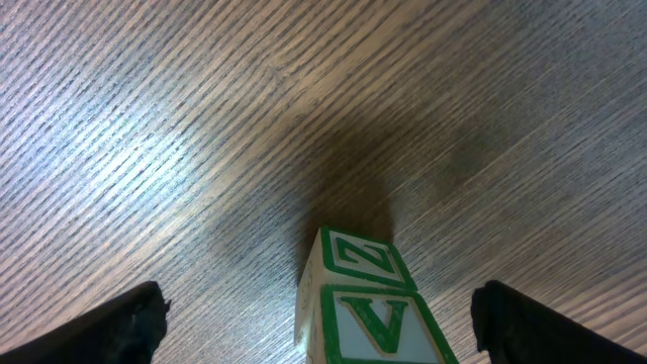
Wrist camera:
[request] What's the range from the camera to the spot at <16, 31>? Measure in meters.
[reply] 0.098
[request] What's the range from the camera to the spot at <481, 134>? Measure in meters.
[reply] 0.114
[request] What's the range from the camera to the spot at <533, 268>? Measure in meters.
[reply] 0.132
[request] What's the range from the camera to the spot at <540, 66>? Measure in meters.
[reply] 0.108
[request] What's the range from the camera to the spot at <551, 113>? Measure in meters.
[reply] 0.113
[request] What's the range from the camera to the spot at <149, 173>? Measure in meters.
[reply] 0.113
